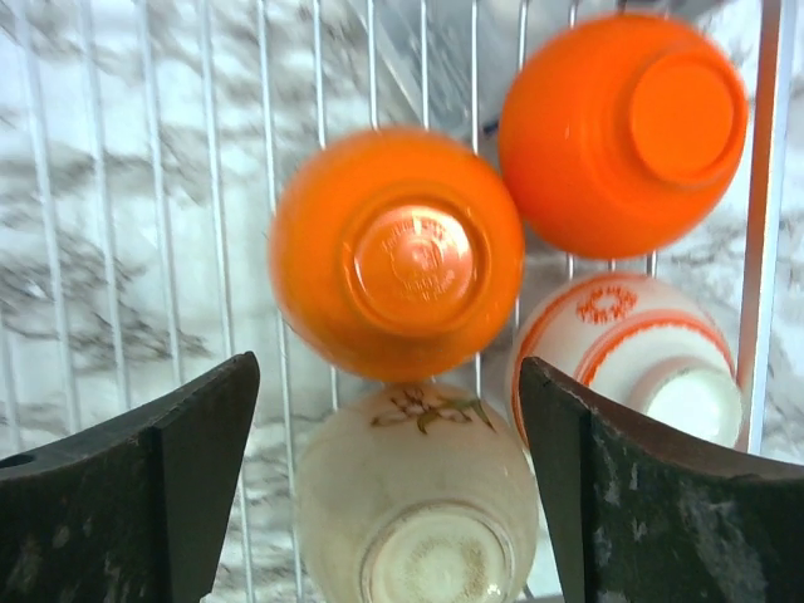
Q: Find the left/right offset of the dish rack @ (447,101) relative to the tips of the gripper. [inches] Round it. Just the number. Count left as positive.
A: -1
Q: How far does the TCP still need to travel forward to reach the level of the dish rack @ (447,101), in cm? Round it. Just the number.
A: 17
